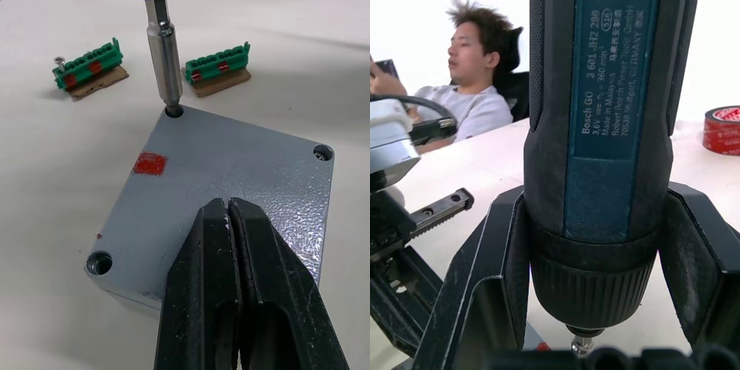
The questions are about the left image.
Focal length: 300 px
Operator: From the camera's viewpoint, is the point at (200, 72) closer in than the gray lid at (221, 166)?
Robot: no
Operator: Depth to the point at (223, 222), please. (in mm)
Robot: 85 mm
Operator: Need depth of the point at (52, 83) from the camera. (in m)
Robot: 0.199 m
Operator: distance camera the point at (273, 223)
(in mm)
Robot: 96 mm
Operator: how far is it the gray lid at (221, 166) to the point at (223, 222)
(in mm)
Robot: 28 mm
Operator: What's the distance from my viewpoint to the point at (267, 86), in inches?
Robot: 7.9 in
